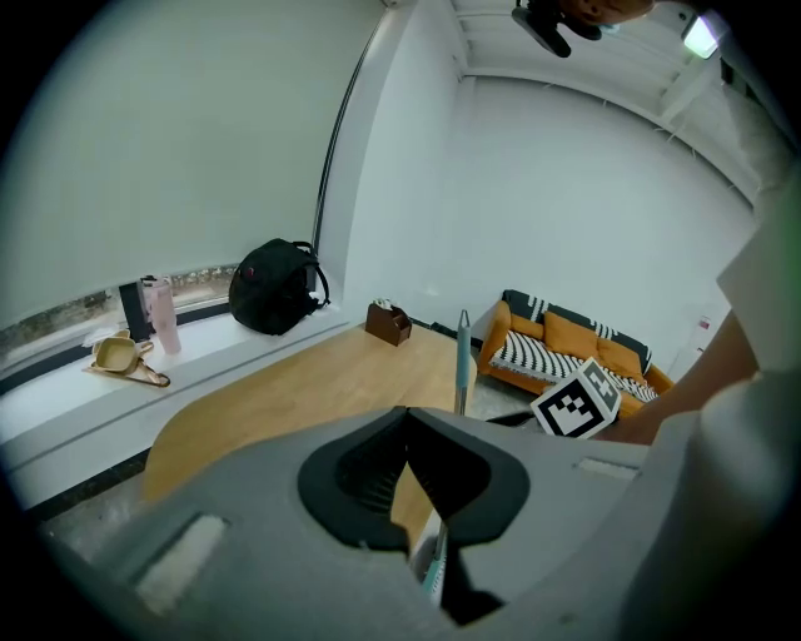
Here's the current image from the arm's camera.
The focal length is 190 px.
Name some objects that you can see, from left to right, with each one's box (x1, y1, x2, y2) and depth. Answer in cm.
1. black backpack: [229, 239, 329, 334], 58.0 cm
2. brown wooden box: [364, 303, 412, 346], 67.3 cm
3. orange sofa: [478, 300, 673, 418], 105.9 cm
4. black and white striped blanket: [489, 331, 658, 403], 103.1 cm
5. orange cushion: [511, 314, 544, 341], 132.3 cm
6. orange cushion: [544, 312, 598, 359], 112.2 cm

